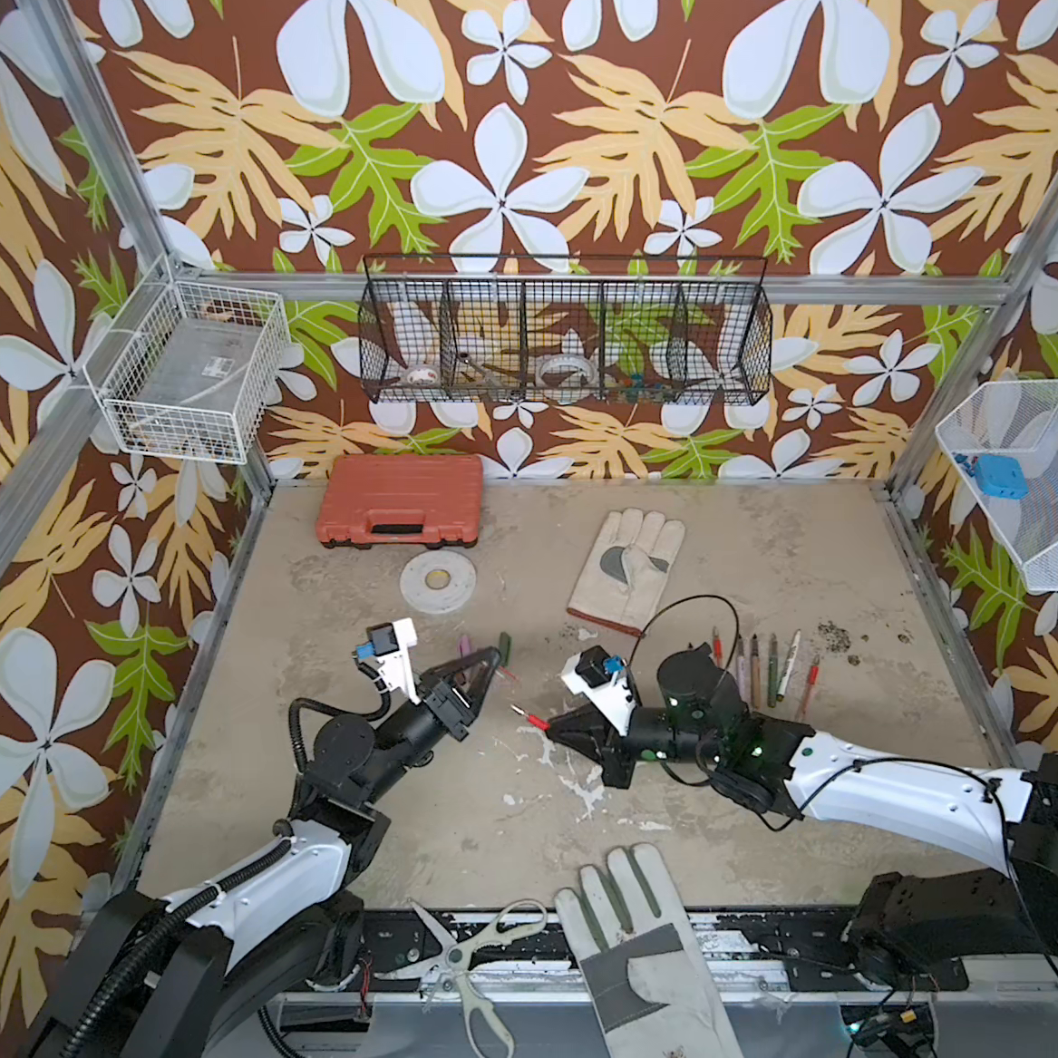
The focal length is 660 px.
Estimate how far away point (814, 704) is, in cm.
96.0
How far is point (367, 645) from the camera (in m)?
0.706
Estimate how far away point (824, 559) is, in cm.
112.8
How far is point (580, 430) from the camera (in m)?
1.170
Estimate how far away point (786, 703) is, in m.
0.956
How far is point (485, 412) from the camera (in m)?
1.149
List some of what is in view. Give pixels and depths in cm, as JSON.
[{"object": "red plastic tool case", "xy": [432, 500], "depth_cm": 116.1}, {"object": "white tape roll in basket", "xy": [571, 373], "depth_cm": 109.2}]
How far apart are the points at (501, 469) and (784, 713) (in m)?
0.644
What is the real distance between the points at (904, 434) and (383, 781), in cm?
104.6
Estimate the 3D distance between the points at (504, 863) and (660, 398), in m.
0.654
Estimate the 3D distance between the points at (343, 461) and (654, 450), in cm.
56.3
